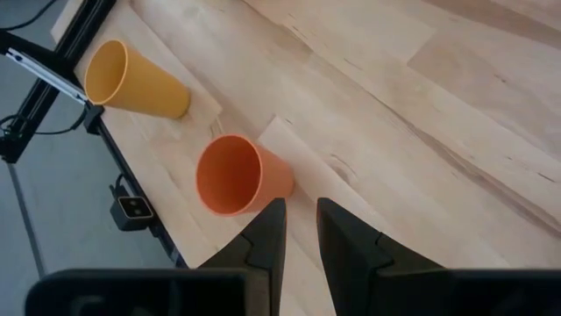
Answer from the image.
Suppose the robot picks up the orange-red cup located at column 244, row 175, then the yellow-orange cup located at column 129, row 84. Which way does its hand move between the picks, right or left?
left
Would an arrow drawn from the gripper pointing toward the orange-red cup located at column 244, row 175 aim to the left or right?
left
